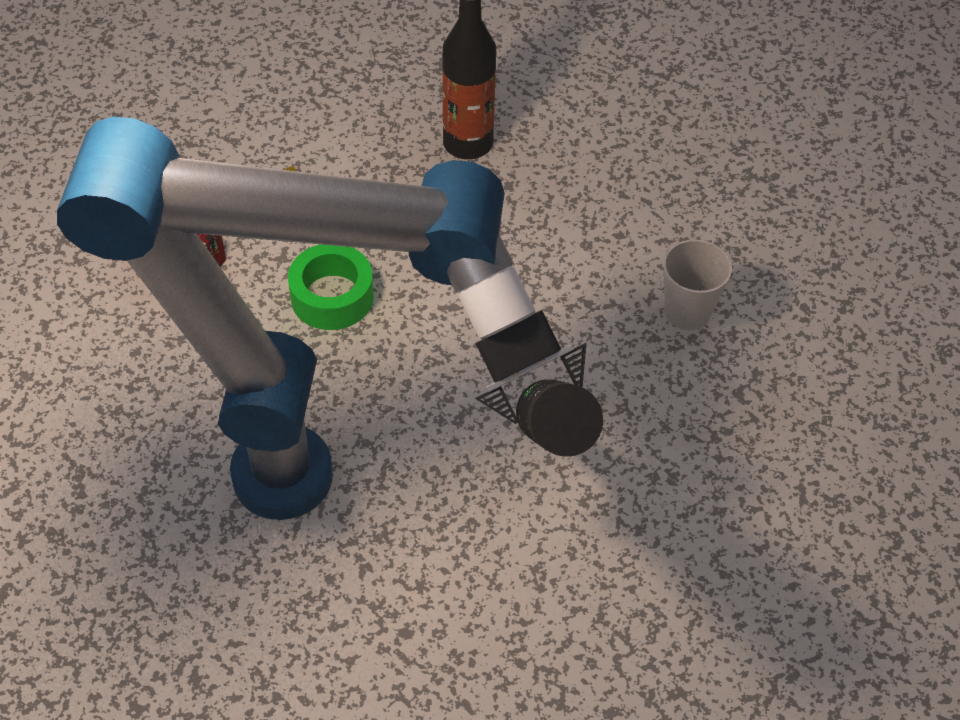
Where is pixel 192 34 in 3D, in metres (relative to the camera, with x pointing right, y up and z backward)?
(-0.458, 0.518, -2.390)

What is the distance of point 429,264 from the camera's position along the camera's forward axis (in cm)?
168.7

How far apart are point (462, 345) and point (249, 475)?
353mm

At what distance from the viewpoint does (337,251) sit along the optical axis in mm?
2072

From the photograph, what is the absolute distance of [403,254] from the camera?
6.997 feet

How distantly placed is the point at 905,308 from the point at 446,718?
874 mm

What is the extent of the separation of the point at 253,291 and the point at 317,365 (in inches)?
6.23

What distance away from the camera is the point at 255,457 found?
5.970 ft

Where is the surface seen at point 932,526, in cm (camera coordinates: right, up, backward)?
(56.9, -20.9, -188.9)

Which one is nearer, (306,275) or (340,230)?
(340,230)

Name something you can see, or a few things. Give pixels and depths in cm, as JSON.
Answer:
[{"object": "bottle", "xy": [560, 417], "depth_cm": 156.3}, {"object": "cup", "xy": [694, 274], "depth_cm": 206.8}]

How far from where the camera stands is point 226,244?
2138 millimetres

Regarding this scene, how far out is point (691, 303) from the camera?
199.9cm

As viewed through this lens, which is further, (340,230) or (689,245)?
(689,245)

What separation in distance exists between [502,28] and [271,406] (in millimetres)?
967

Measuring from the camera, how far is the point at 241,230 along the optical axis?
60.80 inches

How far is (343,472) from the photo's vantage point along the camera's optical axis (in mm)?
1920

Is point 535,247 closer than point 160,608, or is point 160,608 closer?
point 160,608
